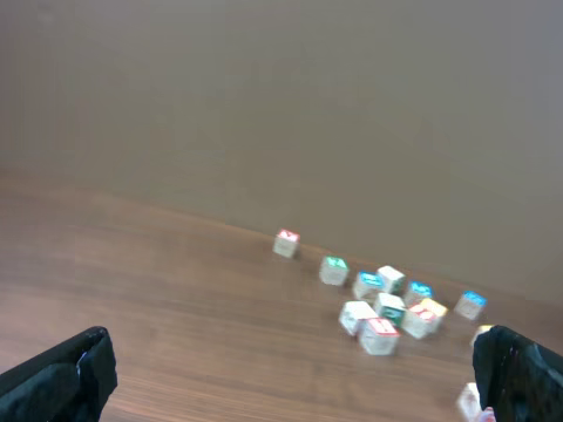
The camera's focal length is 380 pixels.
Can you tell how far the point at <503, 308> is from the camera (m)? 0.632 meters
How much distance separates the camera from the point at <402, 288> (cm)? 60.0 centimeters
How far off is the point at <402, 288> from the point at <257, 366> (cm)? 31.6 centimeters
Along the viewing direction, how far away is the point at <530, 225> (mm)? 641 millimeters
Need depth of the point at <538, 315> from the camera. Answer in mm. 640 millimeters
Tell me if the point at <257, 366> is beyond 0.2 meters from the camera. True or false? true
